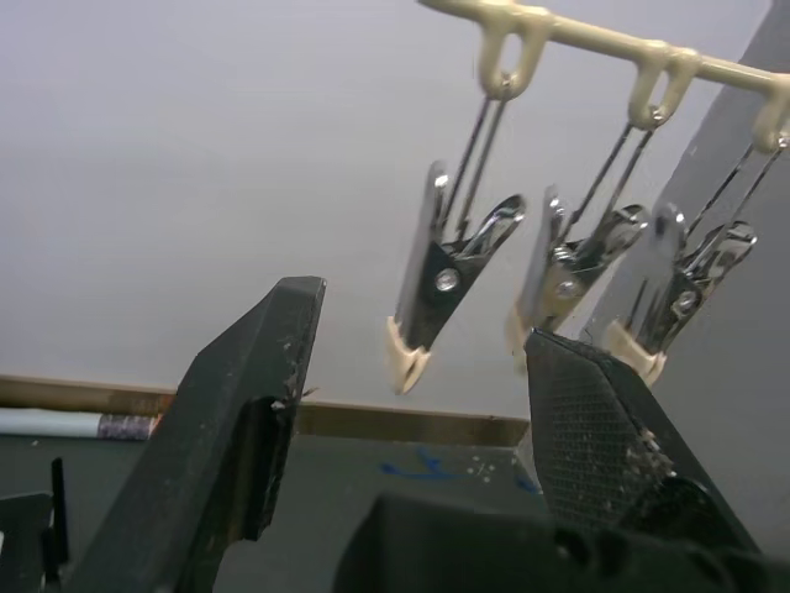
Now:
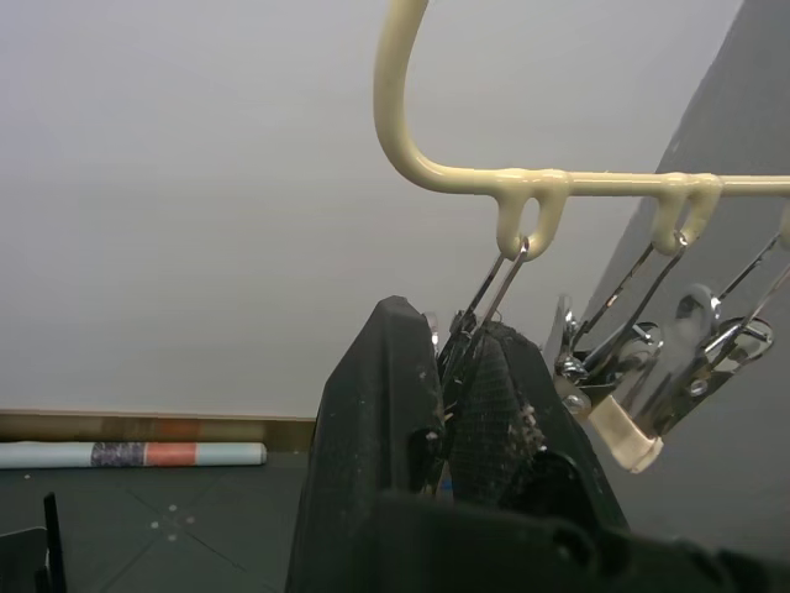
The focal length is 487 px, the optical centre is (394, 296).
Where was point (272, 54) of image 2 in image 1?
[294, 34]
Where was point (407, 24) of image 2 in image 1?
out of view
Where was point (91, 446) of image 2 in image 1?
[99, 417]
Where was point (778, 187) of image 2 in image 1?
moved
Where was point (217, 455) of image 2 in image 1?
hidden
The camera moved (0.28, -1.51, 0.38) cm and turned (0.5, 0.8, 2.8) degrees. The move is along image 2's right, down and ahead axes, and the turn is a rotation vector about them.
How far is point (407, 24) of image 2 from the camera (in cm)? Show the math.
In image 1: out of view, so can't triangulate
Depth by eye: about 8.9 cm
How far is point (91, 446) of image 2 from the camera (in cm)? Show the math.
In image 1: (99, 417)
Lens distortion: small
Corrected for the turn = (99, 417) rotated by (-0.5, -0.8, -2.8) degrees = (95, 437)
Parallax in y = 437 - 446 = -9 px, too small to triangulate
Depth by eye: about 87.7 cm
